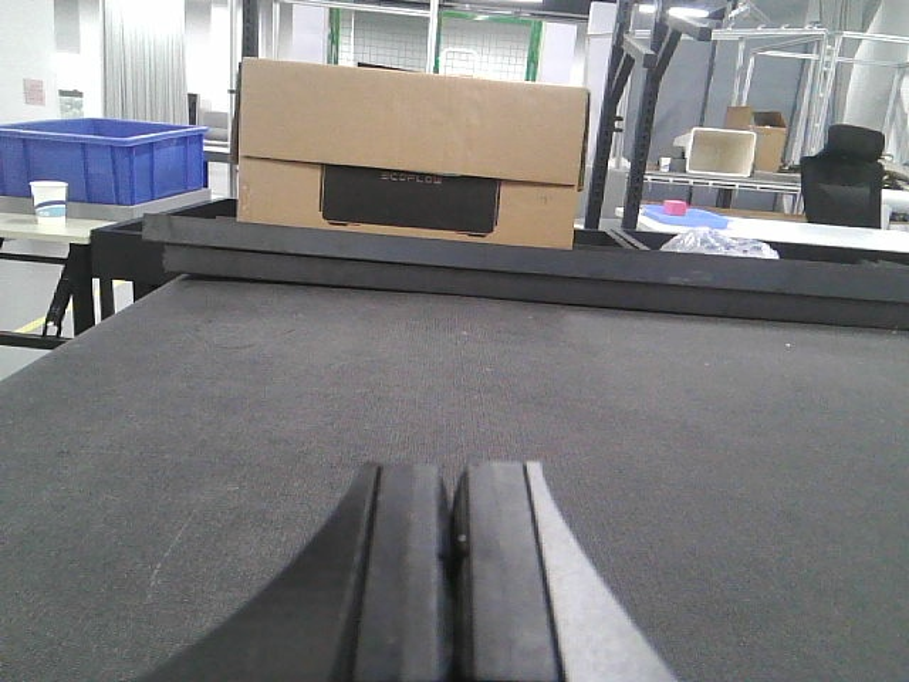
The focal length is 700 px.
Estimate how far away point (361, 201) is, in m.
0.94
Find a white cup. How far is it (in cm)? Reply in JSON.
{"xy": [50, 199], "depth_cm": 139.3}
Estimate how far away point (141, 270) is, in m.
1.29
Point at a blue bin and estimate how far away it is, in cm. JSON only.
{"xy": [100, 158], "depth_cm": 143.9}
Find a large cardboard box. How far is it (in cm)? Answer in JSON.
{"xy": [414, 158], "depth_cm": 92.4}
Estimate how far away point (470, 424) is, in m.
0.56
